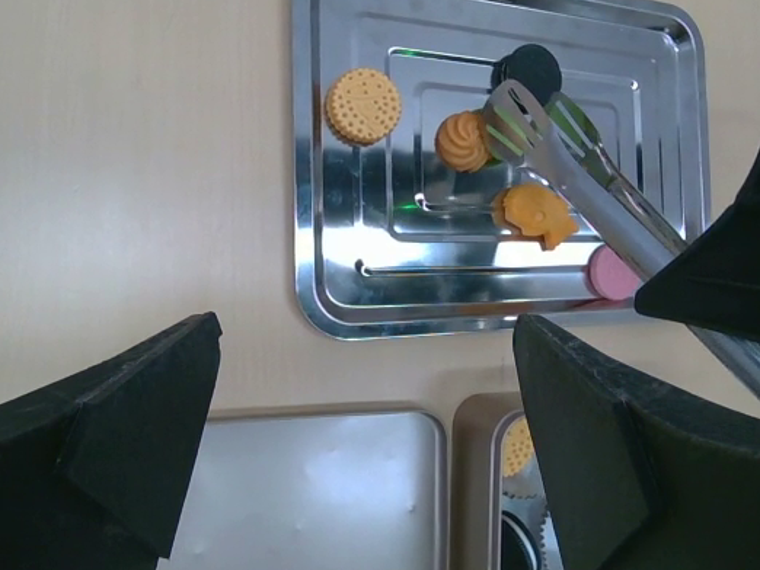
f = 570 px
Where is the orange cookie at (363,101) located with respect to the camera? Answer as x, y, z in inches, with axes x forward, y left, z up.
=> (14.4, 0.6, 4.1)
